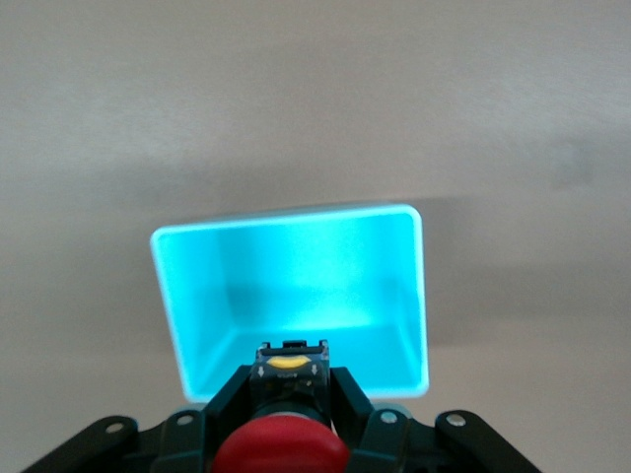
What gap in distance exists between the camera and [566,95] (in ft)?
0.767

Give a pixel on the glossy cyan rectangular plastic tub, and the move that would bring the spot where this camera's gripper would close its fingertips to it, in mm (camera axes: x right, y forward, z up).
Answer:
[297, 297], offset (-5, 116, 21)

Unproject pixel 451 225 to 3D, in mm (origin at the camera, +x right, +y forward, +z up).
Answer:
(90, 259, 11)

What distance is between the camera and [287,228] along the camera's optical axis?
0.268 m

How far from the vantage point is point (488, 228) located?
0.846 ft

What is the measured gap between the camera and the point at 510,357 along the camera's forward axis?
279 millimetres

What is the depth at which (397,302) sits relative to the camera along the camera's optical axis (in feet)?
0.897

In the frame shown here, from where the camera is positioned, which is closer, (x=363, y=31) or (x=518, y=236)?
(x=363, y=31)

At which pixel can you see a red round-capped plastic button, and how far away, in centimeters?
(281, 452), 9.8 centimeters

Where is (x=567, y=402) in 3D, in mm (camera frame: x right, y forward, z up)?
(187, 284, -121)

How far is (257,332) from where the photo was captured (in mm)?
288

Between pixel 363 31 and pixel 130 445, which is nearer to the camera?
pixel 130 445

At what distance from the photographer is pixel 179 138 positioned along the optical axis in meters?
0.261

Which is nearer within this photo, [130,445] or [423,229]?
[130,445]

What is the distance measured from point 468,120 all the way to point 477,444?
0.666 ft

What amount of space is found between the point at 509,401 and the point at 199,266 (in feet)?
0.817

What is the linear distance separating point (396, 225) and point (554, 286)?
0.120 metres

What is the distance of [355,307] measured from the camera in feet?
0.915

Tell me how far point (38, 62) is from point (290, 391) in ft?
0.917
